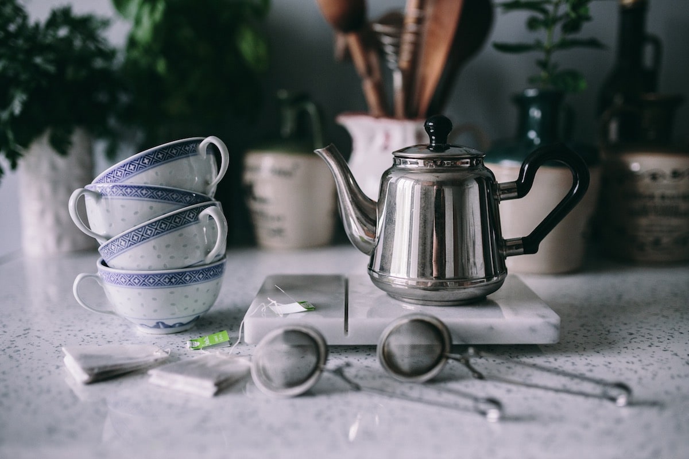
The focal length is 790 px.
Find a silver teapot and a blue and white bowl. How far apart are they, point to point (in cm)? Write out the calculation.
Silver teapot: pixel (443, 218), depth ≈ 62.4 cm
Blue and white bowl: pixel (155, 295), depth ≈ 62.9 cm
Gap in the image plane ≈ 23.8 cm
Depth gap = 62.9 - 62.4 = 0.5 cm
Straight-line distance = √(gap in the image plane² + depth gap²) = √(23.8² + 0.5²) = 23.8 cm
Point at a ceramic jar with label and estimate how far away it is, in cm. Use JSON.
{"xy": [291, 182], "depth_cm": 95.4}
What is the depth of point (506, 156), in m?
0.845
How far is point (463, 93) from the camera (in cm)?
107.7
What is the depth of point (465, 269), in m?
0.626
